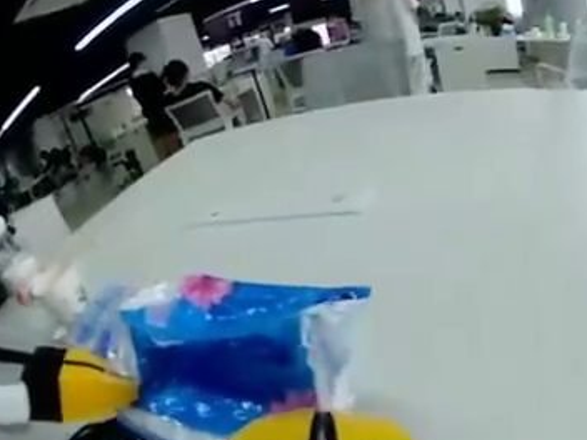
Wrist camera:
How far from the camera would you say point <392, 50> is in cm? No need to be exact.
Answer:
That's 111 centimetres.
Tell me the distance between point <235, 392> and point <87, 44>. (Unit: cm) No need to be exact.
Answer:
About 602 centimetres.
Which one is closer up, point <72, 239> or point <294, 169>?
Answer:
Looks like point <294, 169>.
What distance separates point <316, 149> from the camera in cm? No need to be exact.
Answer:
Roughly 66 centimetres from the viewpoint.
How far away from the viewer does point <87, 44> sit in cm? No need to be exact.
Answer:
Point <87, 44> sits about 431 centimetres away.
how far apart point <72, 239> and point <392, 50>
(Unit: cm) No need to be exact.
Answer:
It's about 115 centimetres.
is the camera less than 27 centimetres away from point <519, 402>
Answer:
Yes.
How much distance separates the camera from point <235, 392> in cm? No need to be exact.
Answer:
Point <235, 392> sits about 15 centimetres away.
